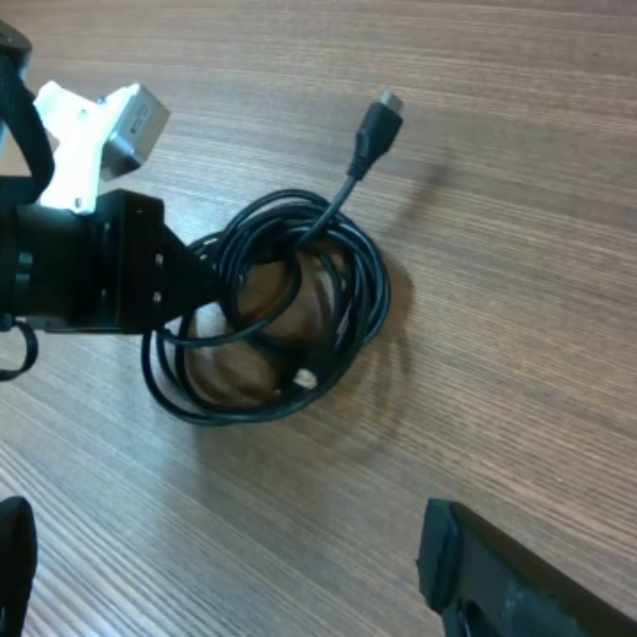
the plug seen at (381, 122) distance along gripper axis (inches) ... 10
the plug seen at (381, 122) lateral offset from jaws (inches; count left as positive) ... -3
